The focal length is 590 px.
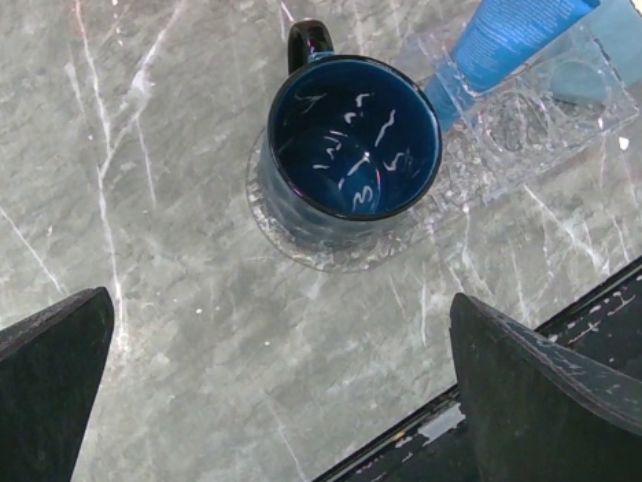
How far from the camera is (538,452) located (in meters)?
0.095

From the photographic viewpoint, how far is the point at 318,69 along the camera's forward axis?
30.2 cm

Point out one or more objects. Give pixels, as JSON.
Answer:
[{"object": "tray", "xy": [546, 128]}]

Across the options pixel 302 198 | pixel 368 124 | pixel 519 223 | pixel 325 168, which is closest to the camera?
pixel 302 198

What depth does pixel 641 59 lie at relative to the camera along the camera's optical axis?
0.342 meters

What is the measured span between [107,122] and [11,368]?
292 millimetres

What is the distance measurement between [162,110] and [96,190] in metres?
0.065

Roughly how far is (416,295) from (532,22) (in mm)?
173

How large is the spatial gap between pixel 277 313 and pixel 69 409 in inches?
9.33

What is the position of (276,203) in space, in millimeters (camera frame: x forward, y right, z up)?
(333, -25, 21)

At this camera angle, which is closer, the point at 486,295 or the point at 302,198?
the point at 302,198

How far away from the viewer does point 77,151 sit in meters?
0.355

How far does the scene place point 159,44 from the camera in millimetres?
380

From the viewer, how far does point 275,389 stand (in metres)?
0.348

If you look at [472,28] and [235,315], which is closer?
[472,28]

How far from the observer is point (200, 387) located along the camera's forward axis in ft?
1.115

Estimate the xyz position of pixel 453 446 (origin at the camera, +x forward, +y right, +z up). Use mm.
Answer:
(359, 79, -124)

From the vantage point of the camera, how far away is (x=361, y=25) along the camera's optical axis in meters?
0.413
